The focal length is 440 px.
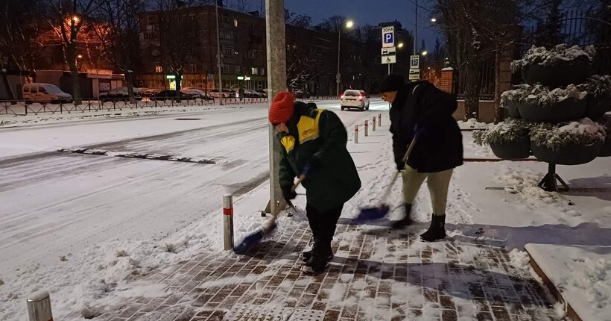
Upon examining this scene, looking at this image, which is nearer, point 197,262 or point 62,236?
point 197,262

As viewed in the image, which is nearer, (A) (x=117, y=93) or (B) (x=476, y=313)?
(B) (x=476, y=313)

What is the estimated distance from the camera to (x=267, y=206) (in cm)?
642

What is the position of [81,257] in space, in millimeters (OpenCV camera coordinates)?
(-2534, 1101, 5004)

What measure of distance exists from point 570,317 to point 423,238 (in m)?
1.91

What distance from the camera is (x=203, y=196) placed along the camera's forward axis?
786cm

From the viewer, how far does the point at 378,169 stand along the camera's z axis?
9.60 meters

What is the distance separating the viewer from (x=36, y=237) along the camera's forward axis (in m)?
5.82

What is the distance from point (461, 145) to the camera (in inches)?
194

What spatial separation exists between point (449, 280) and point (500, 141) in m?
3.72

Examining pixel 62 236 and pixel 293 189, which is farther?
pixel 62 236

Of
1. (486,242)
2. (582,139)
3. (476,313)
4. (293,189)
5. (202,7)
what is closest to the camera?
(476,313)

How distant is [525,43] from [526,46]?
0.91ft

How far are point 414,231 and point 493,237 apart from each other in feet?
3.00

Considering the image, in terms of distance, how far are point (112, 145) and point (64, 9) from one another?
29383 millimetres

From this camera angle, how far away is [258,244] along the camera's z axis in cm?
526

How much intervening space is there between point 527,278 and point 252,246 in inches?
114

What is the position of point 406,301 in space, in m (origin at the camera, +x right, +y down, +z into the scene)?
(0.86, 1.21, 3.78)

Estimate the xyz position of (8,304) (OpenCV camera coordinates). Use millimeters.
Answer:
(-2629, 1276, 3914)

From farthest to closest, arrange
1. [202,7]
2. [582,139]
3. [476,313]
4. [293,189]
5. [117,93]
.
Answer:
[202,7] → [117,93] → [582,139] → [293,189] → [476,313]

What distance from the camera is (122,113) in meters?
29.5

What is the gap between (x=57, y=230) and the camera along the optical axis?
609cm

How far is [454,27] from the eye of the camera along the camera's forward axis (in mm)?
18359
